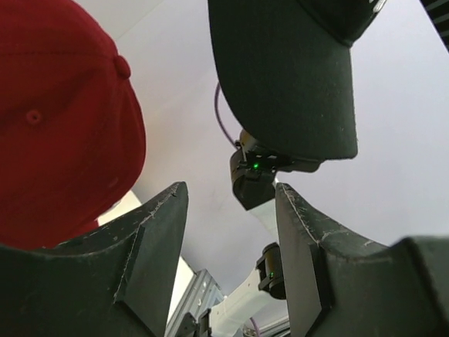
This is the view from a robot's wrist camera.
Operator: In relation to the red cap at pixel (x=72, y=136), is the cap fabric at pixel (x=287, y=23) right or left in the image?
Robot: Right
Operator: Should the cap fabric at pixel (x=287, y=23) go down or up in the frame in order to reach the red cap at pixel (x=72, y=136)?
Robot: Down
